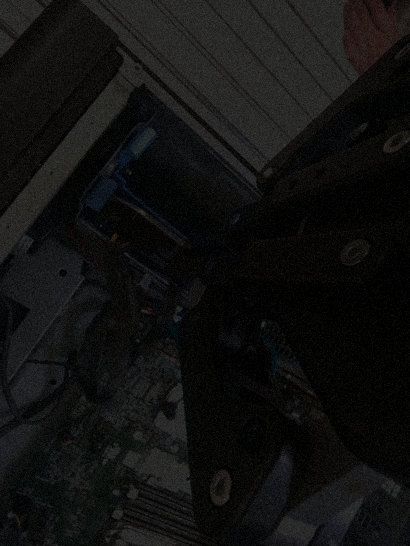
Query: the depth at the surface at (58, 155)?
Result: ~0.141 m.
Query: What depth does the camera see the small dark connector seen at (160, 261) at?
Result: ~0.181 m.
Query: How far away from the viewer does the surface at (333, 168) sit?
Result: ~0.081 m.
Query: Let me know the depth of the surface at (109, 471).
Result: ~0.308 m.
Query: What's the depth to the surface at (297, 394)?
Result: ~0.356 m.
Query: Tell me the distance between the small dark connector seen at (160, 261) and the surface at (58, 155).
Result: ~0.070 m.
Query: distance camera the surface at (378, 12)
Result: ~0.525 m.
